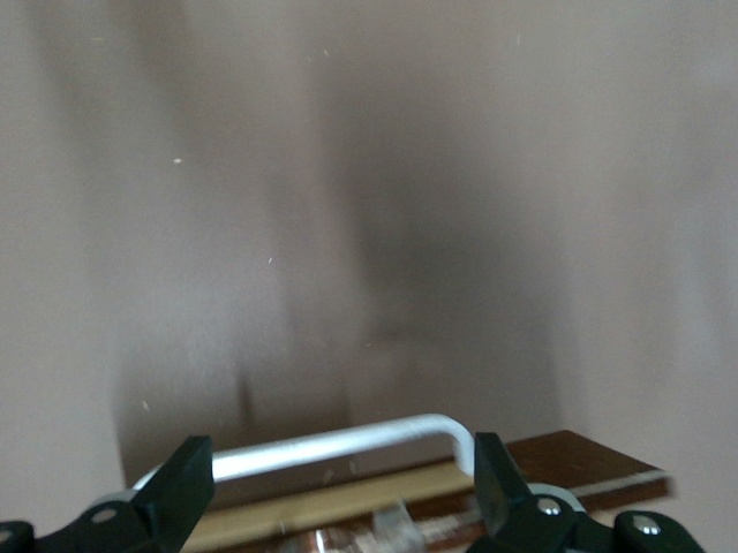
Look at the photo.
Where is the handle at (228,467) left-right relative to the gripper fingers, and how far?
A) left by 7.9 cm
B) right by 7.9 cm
A
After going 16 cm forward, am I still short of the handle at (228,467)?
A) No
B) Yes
A
